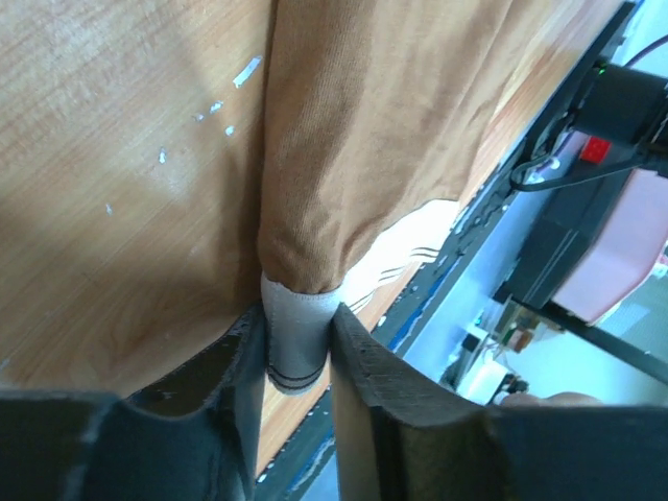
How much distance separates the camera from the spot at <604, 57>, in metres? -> 0.417
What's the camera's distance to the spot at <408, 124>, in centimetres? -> 14.9
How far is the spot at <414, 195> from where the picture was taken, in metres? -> 0.185
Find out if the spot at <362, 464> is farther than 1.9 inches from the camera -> yes
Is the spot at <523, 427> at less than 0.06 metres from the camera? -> yes
